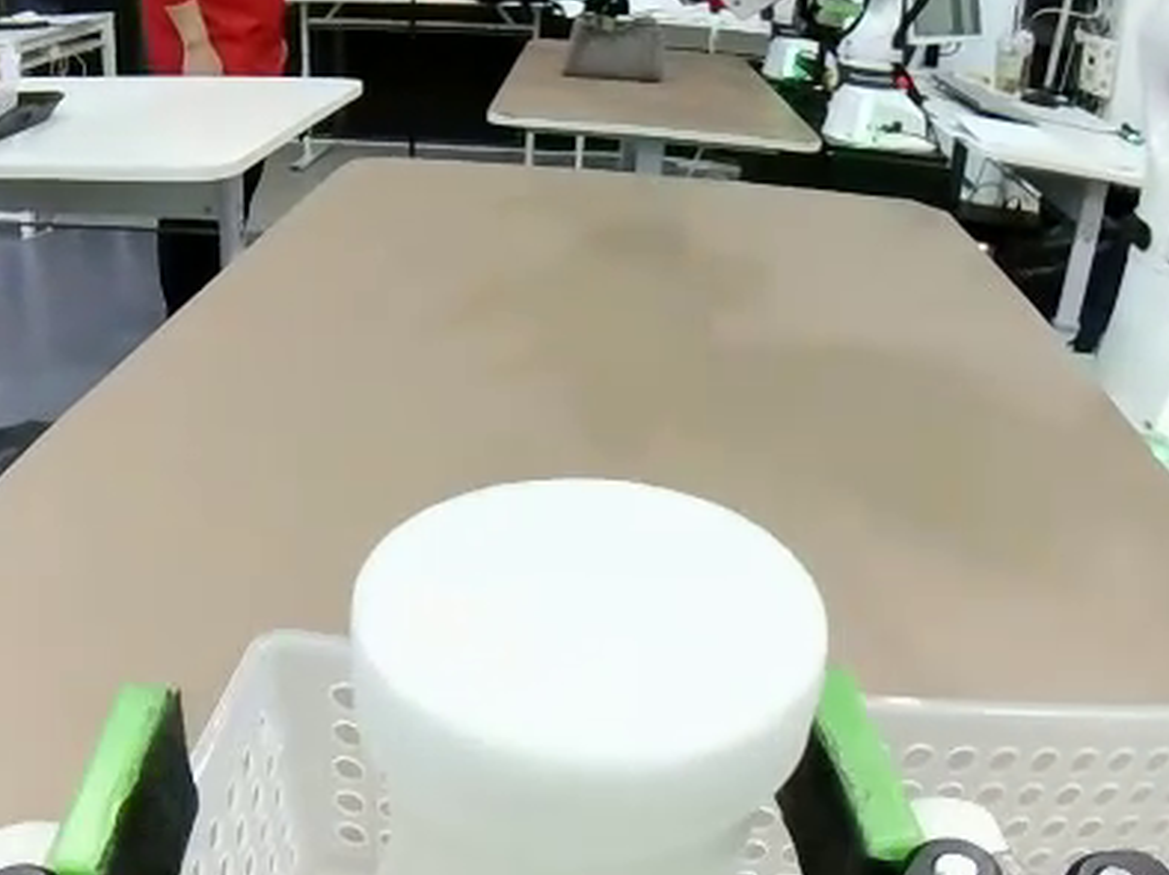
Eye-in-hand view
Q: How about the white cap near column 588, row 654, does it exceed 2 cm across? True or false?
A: True
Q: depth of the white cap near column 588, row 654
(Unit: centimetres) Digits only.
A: 10.2
